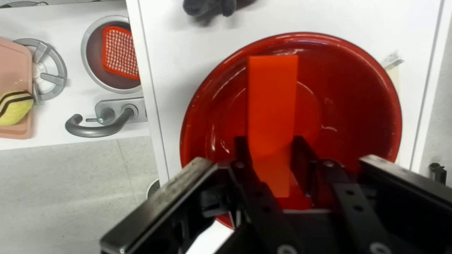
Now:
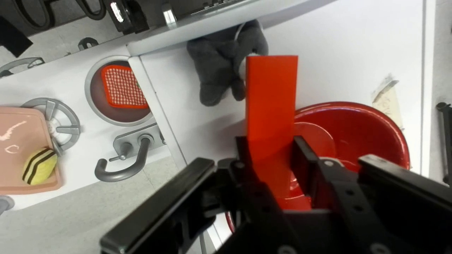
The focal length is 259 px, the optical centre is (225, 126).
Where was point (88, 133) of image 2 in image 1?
[73, 89]
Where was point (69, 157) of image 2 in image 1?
[46, 109]
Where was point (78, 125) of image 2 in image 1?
[65, 77]
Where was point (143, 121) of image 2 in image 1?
[132, 92]
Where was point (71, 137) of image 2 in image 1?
[54, 88]
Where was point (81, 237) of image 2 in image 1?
[39, 211]
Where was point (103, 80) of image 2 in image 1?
[104, 41]
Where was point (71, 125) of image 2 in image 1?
[57, 75]
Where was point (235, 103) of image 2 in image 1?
[222, 37]
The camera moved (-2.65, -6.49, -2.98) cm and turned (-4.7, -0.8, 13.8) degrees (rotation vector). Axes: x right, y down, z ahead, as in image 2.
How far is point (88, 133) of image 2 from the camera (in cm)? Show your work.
Match in image 1: (73, 89)
Lens distortion: small
Corrected for the turn = (73, 89) rotated by (4.7, 0.8, -13.8) degrees = (69, 105)
Shift in y = 105 - 133 = -28 px
Pixels from centre = 105 - 126 = -21 px
Depth = (focal length × move down - pixels from centre × move ahead) / shift = (259 × (-6.49) - (-21) × (-2.98)) / (-28) = (-1680.91 - 62.58) / (-28) = -1743.49 / (-28) = 62.3 cm
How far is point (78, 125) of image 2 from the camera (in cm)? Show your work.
Match in image 1: (65, 77)
Lens distortion: small
Corrected for the turn = (65, 77) rotated by (4.7, 0.8, -13.8) degrees = (58, 95)
Shift in y = 95 - 125 = -30 px
Pixels from centre = 95 - 126 = -31 px
Depth = (focal length × move down - pixels from centre × move ahead) / shift = (259 × (-6.49) - (-31) × (-2.98)) / (-30) = (-1680.91 - 92.38) / (-30) = -1773.29 / (-30) = 59.1 cm
